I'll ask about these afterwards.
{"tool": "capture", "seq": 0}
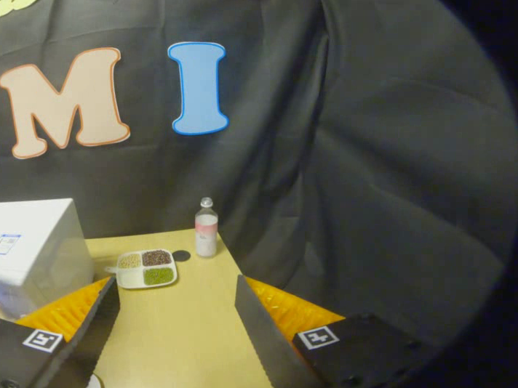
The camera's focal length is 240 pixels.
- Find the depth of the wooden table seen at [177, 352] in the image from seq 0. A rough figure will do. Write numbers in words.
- thirty-four centimetres
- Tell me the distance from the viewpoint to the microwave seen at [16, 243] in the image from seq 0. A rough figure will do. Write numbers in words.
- twenty-one centimetres
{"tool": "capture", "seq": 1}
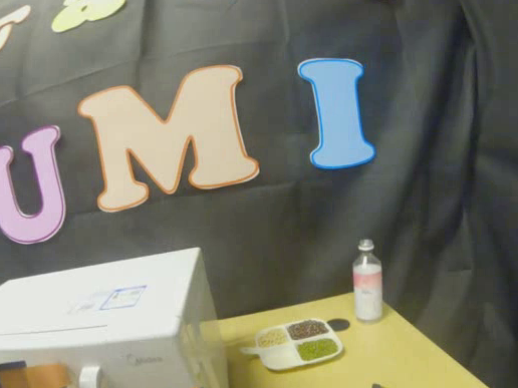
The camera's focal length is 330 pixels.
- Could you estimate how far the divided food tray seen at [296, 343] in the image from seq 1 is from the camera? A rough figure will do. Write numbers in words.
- fifty-seven centimetres
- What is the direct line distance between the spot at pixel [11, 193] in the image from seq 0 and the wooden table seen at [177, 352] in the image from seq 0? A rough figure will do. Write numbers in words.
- seventy-two centimetres
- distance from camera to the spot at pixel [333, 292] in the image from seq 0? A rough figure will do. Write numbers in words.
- eighty-five centimetres
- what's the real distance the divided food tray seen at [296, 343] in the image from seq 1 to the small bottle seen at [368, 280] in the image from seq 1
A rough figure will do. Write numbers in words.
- twenty-one centimetres
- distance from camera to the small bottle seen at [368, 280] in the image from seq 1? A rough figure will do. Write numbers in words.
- sixty-two centimetres
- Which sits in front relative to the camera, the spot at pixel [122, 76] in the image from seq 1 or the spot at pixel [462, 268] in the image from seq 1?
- the spot at pixel [122, 76] in the image from seq 1
